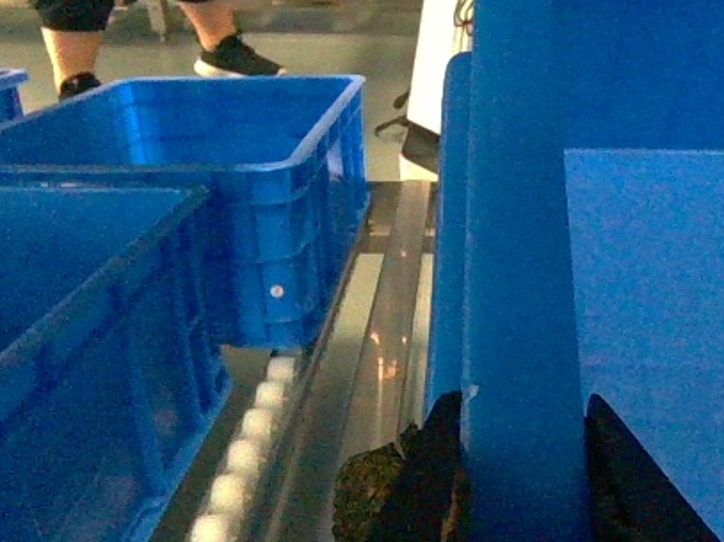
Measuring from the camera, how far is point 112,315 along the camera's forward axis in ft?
1.312

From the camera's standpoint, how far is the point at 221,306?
58.3 centimetres

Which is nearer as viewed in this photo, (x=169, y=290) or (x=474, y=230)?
(x=474, y=230)

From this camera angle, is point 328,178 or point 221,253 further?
point 328,178

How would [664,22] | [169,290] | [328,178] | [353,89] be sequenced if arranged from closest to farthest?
[664,22], [169,290], [328,178], [353,89]

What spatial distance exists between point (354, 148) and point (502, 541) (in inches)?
32.03

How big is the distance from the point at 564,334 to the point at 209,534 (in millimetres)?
399

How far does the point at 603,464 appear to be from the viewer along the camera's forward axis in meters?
0.076

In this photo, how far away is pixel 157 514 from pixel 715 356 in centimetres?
33.4

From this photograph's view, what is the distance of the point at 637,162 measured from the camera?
305 millimetres

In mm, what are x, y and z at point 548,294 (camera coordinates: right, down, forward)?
(26, 3, 98)

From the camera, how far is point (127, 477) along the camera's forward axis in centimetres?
42.7

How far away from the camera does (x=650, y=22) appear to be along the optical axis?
249 mm

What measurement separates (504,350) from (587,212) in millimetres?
219

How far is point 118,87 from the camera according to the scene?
947 mm

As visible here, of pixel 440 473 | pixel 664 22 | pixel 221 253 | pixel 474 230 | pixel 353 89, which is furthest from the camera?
pixel 353 89

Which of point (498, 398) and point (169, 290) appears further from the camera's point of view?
point (169, 290)

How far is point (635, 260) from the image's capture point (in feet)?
0.924

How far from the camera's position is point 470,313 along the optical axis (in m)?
0.099

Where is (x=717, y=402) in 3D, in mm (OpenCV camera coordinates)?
(129, 48, 247)

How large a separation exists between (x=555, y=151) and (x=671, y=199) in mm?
208

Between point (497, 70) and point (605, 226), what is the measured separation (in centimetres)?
18.4

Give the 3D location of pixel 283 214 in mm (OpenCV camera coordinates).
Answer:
(-59, -44, 572)
